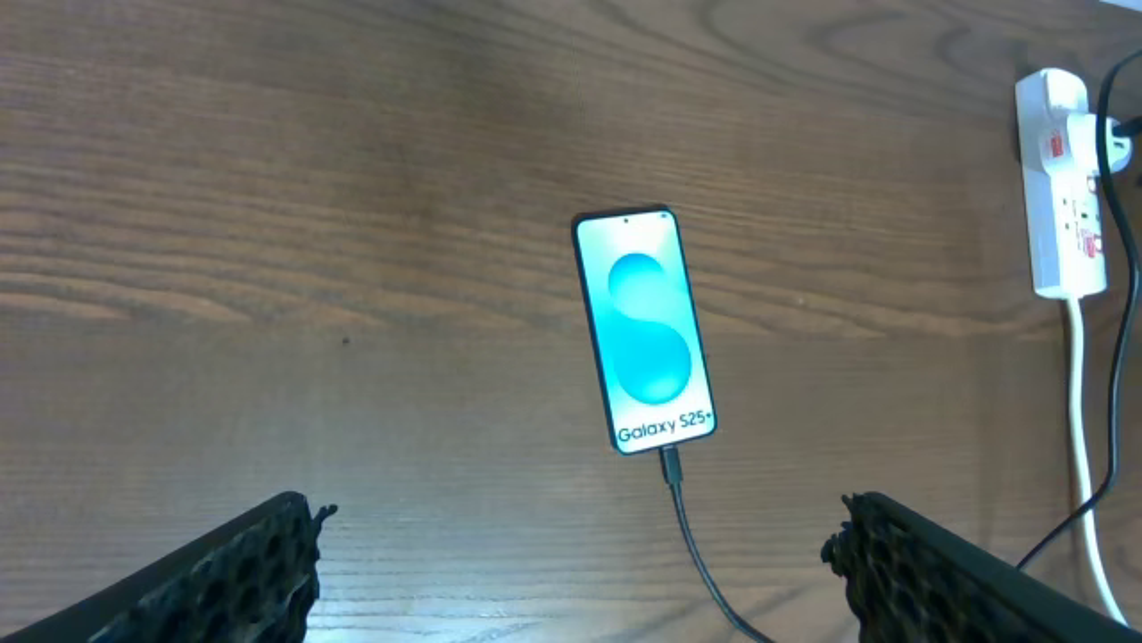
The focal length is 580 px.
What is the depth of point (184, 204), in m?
0.322
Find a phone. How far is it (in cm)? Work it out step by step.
Location: (628, 240)
Edges: (621, 210), (666, 443)
Apparent size = √((666 − 621)² + (443 − 210)²) = 237 px
Physical size ≈ 15.8 cm
Depth = focal length × physical size ÷ apparent size = 580 × 15.8 ÷ 237 = 38.7 cm
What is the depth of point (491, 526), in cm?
35.2
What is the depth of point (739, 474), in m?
0.405
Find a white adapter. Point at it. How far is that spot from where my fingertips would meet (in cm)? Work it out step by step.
Where the fingertips would meet: at (569, 527), depth ≈ 9.5 cm
White adapter: at (1053, 109), depth ≈ 50.3 cm
Forward = object depth − fingertip depth = 50.3 − 9.5 = 40.8 cm
Right of the fingertips ≈ 42.0 cm
Down from the fingertips ≈ -22.0 cm
Distance = √(forward² + right² + down²) = √(40.8² + 42.0² + (-22.0)²) = 62.6 cm
